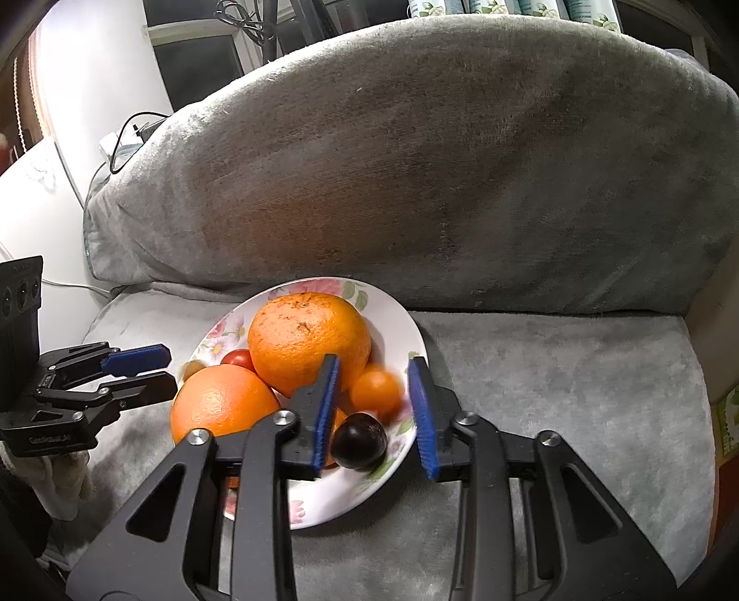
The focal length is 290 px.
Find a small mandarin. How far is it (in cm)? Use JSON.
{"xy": [376, 388], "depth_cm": 13.4}
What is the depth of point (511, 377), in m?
0.15
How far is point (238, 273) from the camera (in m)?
0.24
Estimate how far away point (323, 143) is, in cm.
14.1
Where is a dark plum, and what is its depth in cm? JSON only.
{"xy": [360, 439], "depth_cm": 10.8}
